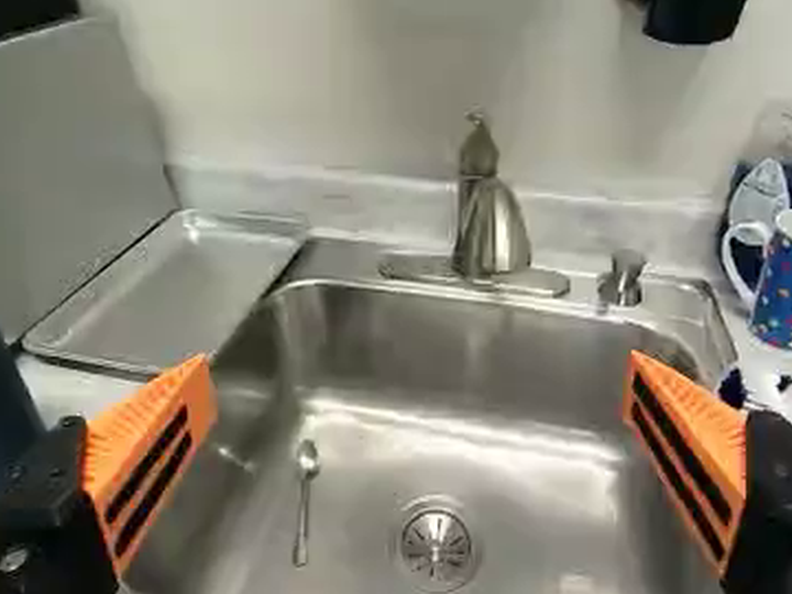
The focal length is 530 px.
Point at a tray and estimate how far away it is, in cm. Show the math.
Position in the image: (170, 295)
Opposite edges: (88, 366), (272, 216)
Span in the image = √((272 - 88)² + (366 - 216)²) = 237 px
Real span ≈ 32.8 cm
Depth = focal length · real span / span in the image = 530 · 32.8 / 237 = 73.4 cm
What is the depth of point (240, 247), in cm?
79.5
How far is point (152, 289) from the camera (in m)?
0.71
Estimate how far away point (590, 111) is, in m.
0.68
